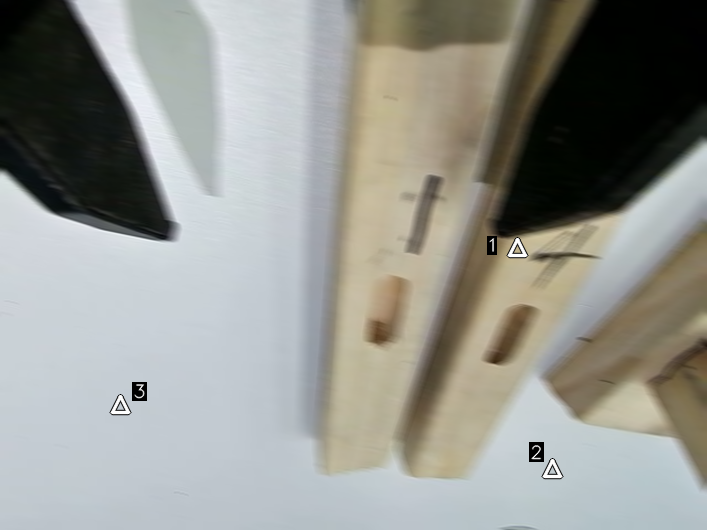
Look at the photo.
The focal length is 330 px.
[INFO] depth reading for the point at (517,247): 10.8 cm.
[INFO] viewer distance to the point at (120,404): 15.9 cm.
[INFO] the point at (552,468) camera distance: 24.3 cm.
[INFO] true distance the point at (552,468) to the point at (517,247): 23.0 cm.
